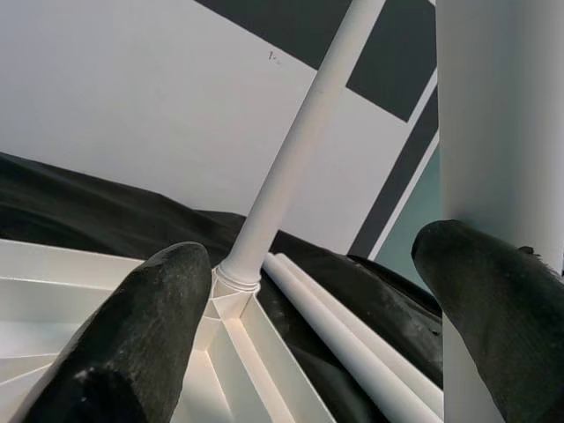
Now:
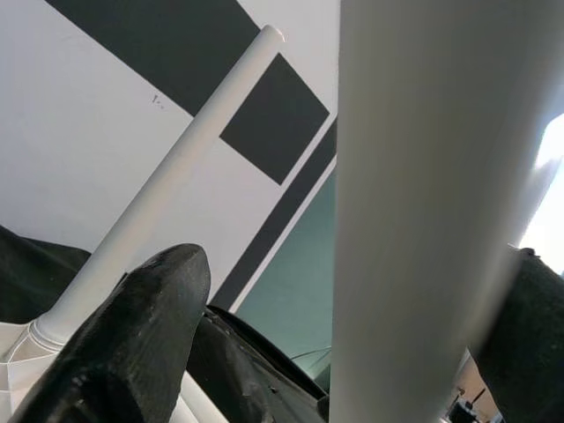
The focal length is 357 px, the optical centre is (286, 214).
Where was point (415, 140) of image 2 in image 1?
out of view
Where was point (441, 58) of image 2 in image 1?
out of view
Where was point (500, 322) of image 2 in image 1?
on the gripper
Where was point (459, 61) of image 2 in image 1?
out of view
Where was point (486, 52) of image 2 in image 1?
out of view
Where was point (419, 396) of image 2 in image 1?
out of view
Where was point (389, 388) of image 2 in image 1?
out of view
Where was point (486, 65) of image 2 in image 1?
out of view
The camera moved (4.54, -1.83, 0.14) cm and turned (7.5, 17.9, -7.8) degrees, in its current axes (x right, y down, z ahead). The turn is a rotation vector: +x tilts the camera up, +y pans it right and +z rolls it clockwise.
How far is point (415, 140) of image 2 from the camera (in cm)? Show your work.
Match in image 1: out of view, so can't triangulate
Depth: about 6.9 cm
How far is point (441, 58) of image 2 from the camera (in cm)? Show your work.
Match in image 1: out of view, so can't triangulate
Depth: about 6.9 cm
